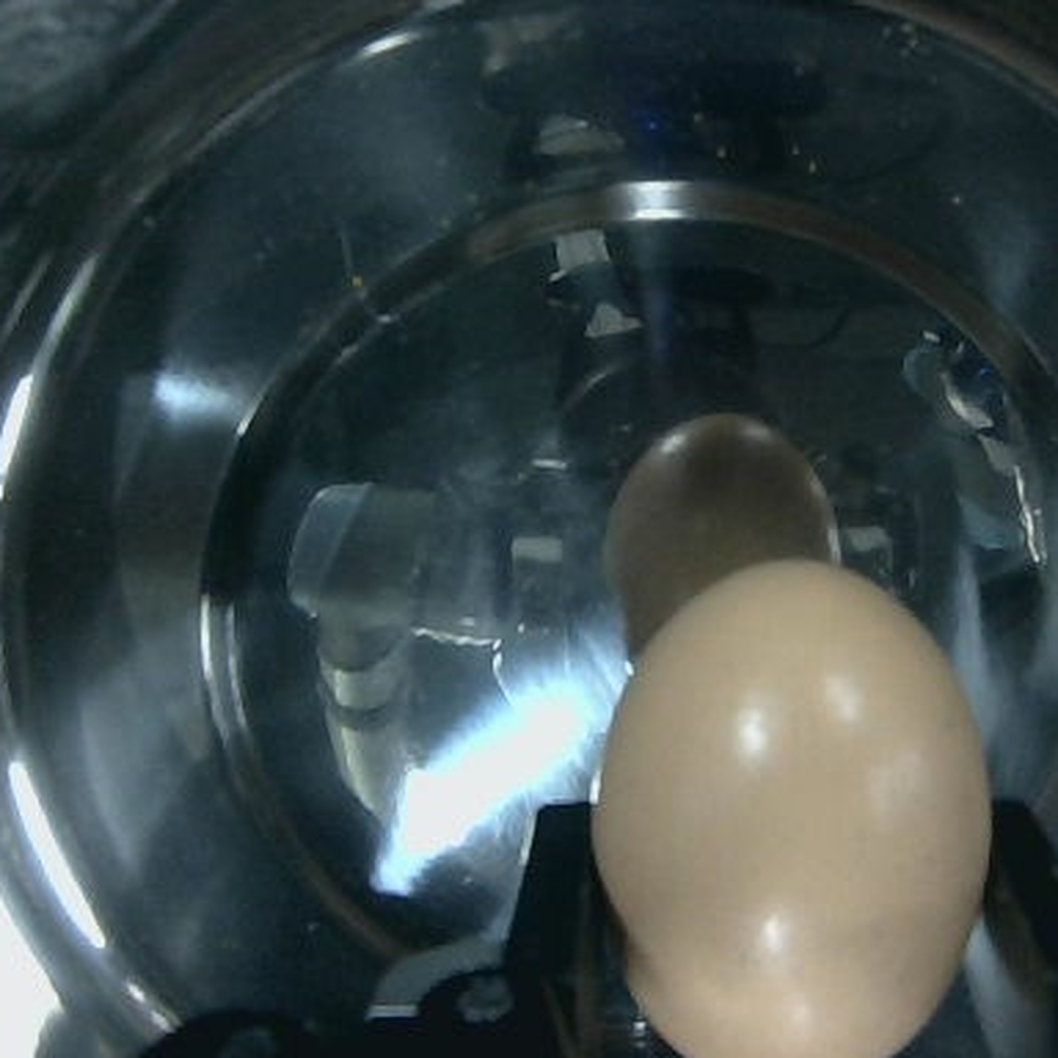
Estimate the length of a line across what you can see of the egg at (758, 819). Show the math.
Physical size ≈ 4.3 cm
Opposite edges: (593, 819), (987, 819)
Apparent size = 987 - 593 = 394 px
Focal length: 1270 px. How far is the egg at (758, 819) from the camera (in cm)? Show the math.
Depth = focal length · physical size / apparent size = 1270 · 4.3 / 394 = 13.9 cm
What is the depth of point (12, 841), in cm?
16.3
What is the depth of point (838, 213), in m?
0.164
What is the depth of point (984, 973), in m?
0.154
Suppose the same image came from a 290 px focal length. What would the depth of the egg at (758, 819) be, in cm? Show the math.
Depth = focal length · physical size / apparent size = 290 · 4.3 / 394 = 3.2 cm
